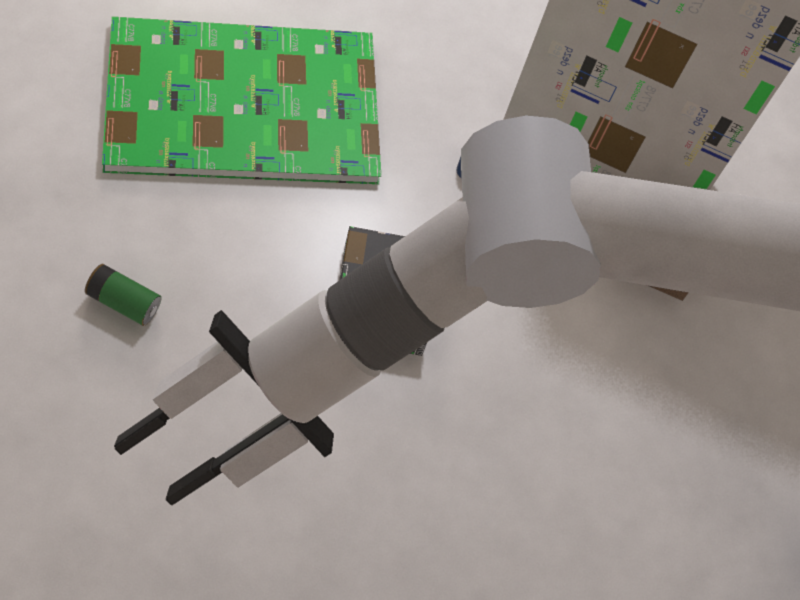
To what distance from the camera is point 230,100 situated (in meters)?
1.020

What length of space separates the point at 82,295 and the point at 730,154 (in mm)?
509

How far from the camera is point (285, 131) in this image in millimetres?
1014

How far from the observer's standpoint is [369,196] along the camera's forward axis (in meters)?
1.011

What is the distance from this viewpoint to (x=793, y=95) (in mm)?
1141

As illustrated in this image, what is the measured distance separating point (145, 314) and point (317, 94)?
0.833 ft

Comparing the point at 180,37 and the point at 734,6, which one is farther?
the point at 180,37

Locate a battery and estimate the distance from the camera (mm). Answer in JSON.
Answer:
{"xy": [122, 294], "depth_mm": 904}

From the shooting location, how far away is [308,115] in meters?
1.025

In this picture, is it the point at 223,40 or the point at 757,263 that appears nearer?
the point at 757,263

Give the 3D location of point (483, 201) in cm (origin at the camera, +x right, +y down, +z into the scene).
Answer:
(4.1, -4.9, 61.8)

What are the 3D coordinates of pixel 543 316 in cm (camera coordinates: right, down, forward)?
(11.3, 1.3, 98.2)

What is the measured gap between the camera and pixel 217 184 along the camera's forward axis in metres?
0.993

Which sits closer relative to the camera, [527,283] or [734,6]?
[527,283]

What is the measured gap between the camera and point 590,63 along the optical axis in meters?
0.956

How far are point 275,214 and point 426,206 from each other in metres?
0.124

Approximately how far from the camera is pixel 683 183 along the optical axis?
1.020 metres

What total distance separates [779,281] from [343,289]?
0.219 meters
